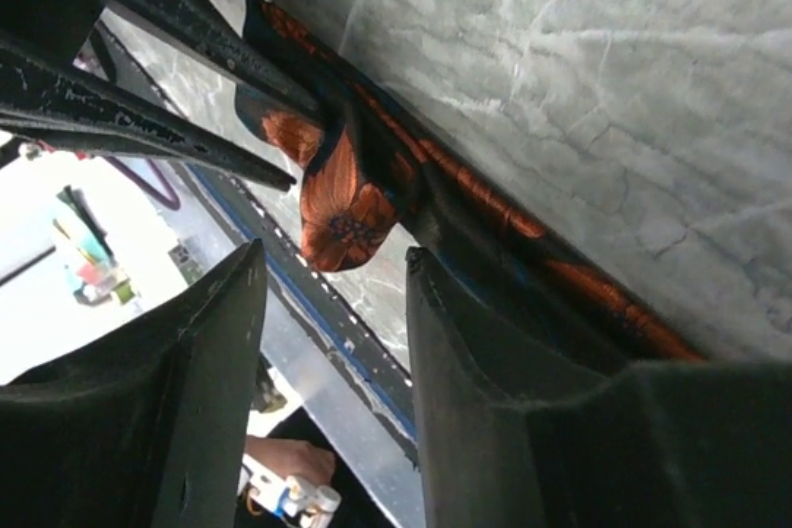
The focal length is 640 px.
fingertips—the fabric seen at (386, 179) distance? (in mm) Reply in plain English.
I'd put it at 22 mm.
